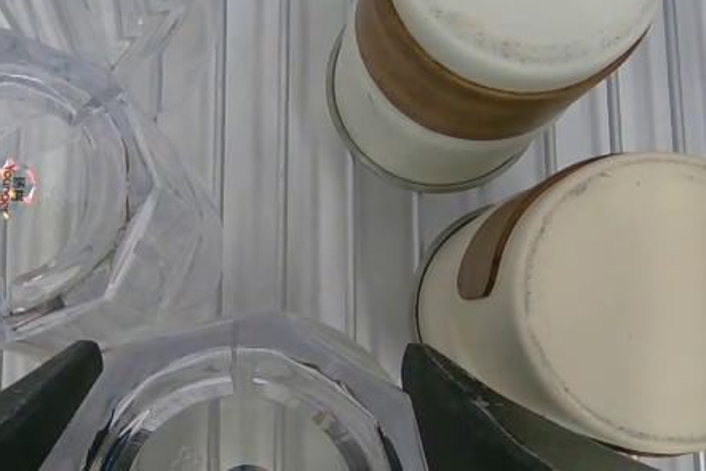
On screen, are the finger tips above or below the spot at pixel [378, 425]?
above
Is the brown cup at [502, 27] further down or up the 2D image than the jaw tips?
up
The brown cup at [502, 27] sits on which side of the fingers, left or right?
right
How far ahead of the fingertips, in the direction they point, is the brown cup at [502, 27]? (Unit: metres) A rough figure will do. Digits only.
0.05
